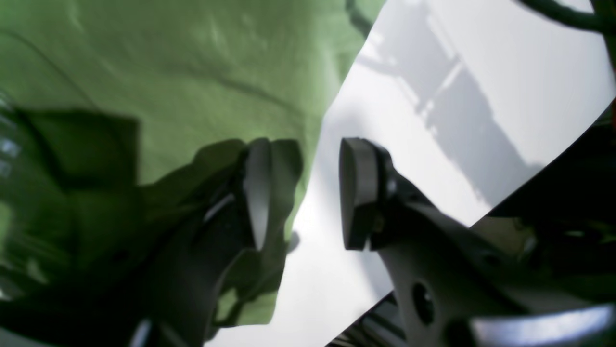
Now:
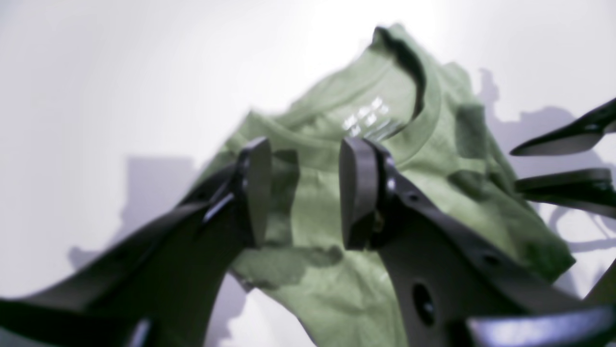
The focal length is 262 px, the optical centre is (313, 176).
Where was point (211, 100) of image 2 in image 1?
out of view
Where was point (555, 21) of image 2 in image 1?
out of view
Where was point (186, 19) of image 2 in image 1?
out of view
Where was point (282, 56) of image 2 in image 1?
out of view
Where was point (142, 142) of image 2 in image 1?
out of view
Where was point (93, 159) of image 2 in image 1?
out of view
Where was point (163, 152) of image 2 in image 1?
out of view
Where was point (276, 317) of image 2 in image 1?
out of view
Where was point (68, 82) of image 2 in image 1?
out of view
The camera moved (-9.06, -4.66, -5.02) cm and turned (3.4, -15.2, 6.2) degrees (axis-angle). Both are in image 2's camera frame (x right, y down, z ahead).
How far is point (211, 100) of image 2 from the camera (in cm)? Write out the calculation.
Same point in image 1: out of view, so can't triangulate
Estimated depth ≈ 19.9 cm
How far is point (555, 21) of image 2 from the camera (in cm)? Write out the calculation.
Same point in image 1: out of view, so can't triangulate
Estimated depth ≈ 28.6 cm
